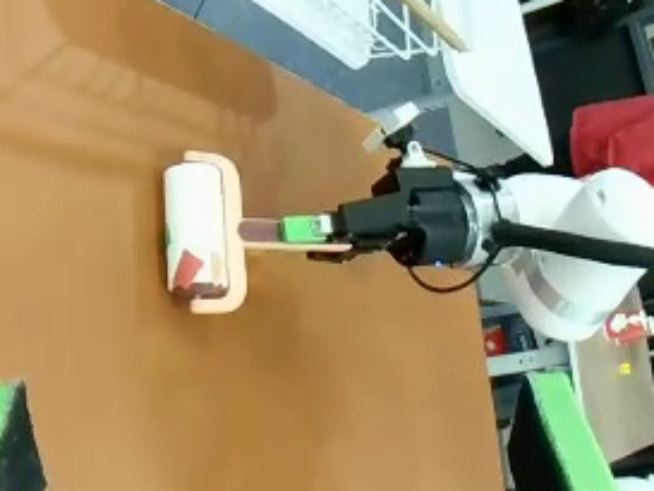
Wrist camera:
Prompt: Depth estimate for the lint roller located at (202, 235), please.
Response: 685 millimeters.

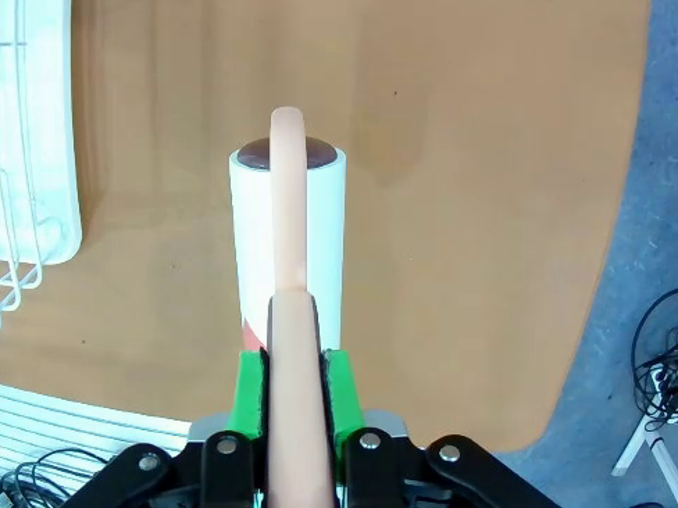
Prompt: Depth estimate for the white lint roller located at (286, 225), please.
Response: 170 millimeters.

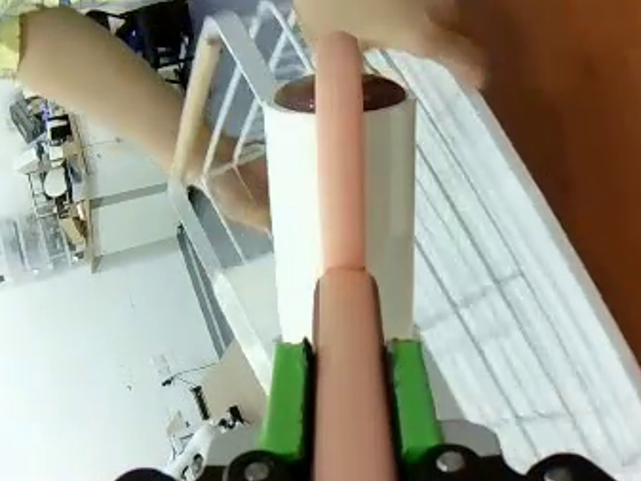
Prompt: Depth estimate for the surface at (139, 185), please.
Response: 4463 millimeters.

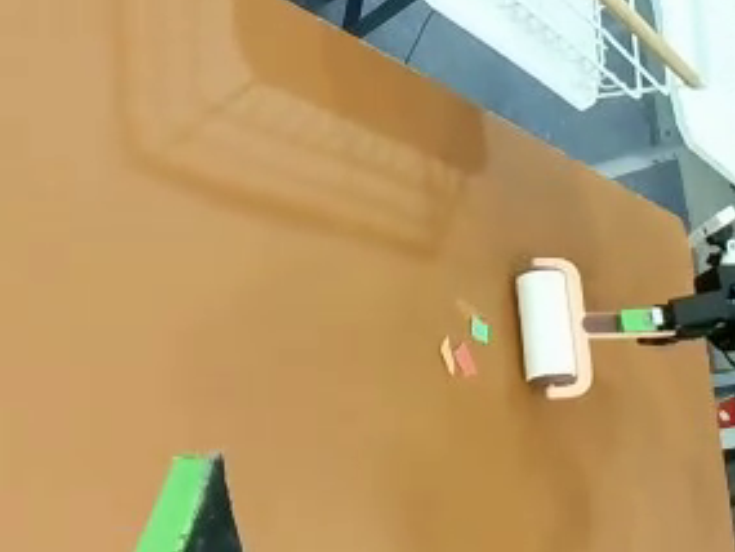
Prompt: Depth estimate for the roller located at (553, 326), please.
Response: 856 millimeters.

